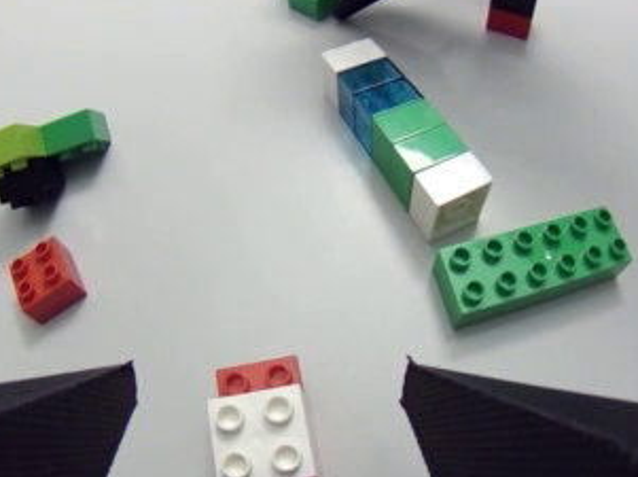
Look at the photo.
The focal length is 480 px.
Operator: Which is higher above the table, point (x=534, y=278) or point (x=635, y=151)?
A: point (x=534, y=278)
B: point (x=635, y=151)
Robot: A
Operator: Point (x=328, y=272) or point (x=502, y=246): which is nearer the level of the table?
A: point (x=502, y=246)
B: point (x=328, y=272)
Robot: B
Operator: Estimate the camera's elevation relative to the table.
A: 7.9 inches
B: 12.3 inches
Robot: A
